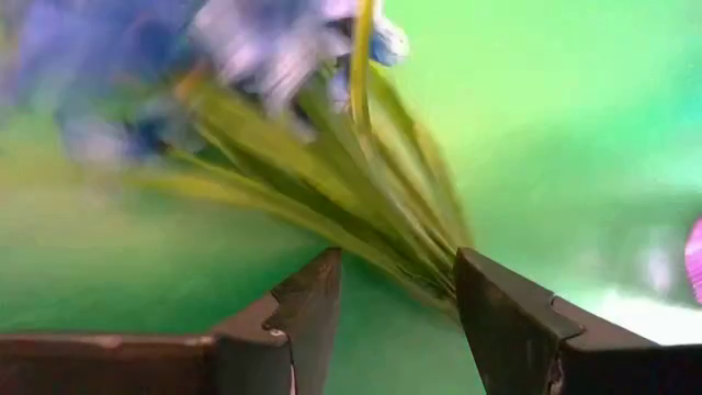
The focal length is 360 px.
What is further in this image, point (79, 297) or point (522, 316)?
point (79, 297)

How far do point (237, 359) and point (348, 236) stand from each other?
82mm

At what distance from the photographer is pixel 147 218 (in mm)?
104

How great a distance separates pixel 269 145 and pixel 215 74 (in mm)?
25

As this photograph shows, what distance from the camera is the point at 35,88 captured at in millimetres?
95

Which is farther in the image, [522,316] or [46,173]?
[46,173]

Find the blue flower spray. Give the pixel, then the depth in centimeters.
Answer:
(165,66), 10.0 centimeters

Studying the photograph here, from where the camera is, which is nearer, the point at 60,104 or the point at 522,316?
the point at 522,316

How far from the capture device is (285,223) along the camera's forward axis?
0.379ft

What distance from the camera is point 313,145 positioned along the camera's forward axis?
0.113m

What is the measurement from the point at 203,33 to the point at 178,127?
2.8 centimetres

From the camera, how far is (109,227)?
0.329 feet

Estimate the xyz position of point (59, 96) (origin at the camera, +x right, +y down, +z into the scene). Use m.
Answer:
(-0.081, -0.029, 0.097)

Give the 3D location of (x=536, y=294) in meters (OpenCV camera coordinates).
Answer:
(0.038, 0.019, 0.073)

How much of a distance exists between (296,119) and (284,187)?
0.85 inches

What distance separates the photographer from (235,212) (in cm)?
11.1

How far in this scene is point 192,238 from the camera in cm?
10.7

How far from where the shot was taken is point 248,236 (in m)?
0.112
